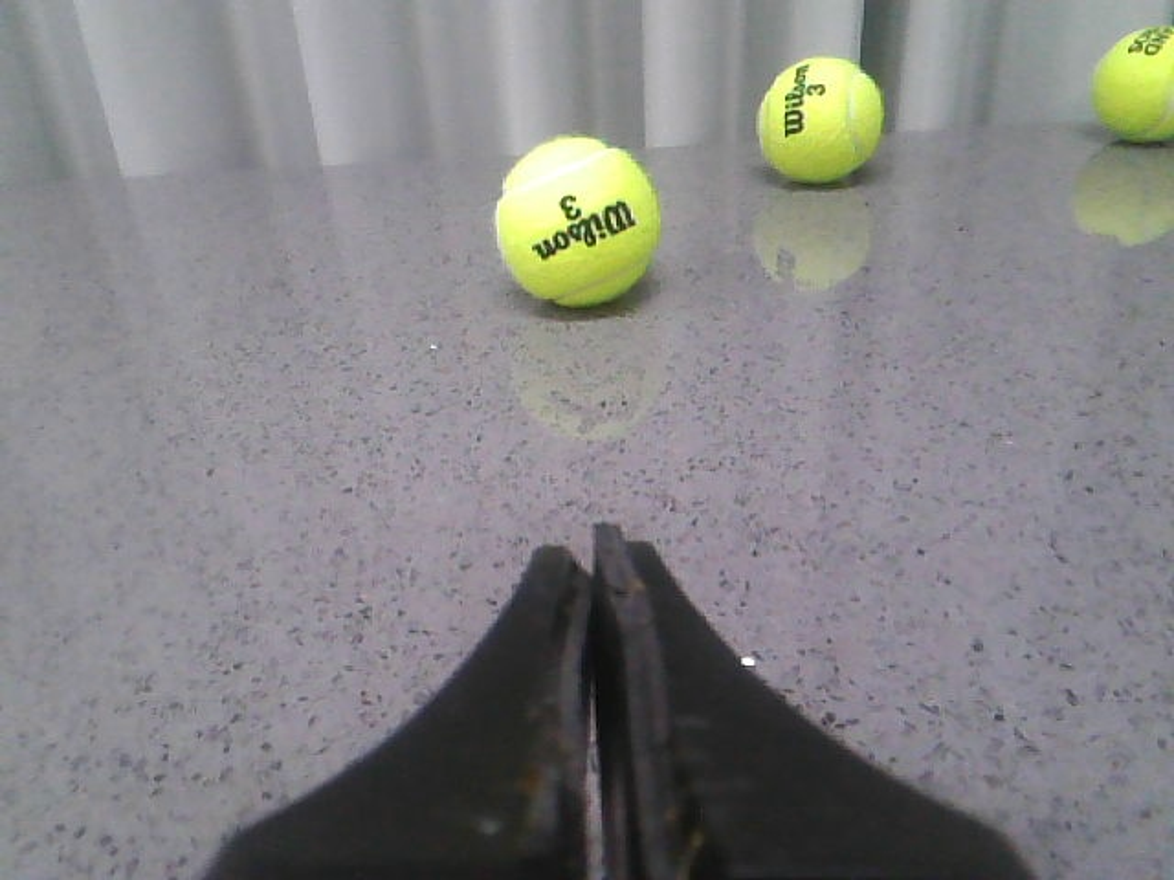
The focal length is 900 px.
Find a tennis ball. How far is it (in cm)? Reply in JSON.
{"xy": [576, 206], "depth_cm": 34.5}
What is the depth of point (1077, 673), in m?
0.188
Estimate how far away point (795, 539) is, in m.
0.233
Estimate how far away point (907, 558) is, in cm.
22.4
